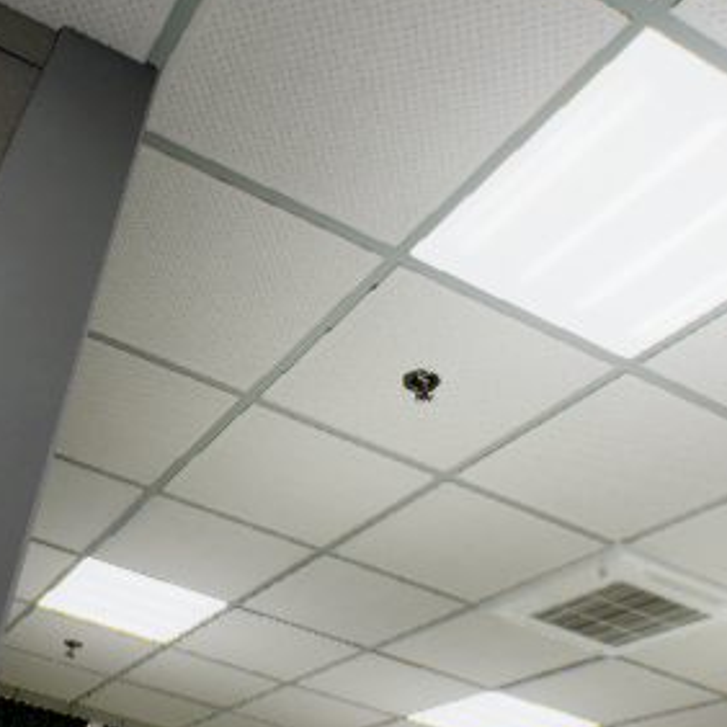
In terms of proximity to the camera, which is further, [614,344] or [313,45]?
[614,344]

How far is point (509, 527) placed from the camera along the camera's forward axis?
4257 millimetres

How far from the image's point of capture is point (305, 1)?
205 centimetres

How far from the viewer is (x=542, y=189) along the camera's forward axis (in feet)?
8.44

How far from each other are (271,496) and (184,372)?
1016mm

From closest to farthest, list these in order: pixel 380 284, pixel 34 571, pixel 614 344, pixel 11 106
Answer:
pixel 11 106, pixel 380 284, pixel 614 344, pixel 34 571

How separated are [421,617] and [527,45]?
378 cm

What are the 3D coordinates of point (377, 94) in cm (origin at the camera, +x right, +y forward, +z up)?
(3, 228, 75)

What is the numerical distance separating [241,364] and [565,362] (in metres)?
1.20

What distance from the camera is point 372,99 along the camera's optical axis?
229 cm

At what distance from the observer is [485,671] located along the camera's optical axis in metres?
5.84

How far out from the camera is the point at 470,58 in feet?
7.24

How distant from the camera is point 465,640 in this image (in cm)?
544

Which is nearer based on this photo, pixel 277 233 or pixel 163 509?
pixel 277 233

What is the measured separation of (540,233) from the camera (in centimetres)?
272

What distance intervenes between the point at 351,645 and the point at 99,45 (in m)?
4.47

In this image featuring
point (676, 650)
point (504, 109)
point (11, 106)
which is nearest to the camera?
point (11, 106)

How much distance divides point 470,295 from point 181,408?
1333 mm

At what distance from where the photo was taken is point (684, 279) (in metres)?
2.89

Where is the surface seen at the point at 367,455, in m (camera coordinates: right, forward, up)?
(-0.01, 3.77, -0.39)

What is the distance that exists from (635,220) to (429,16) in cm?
96

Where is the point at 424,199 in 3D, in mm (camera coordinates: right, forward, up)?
(167, 2592, 510)
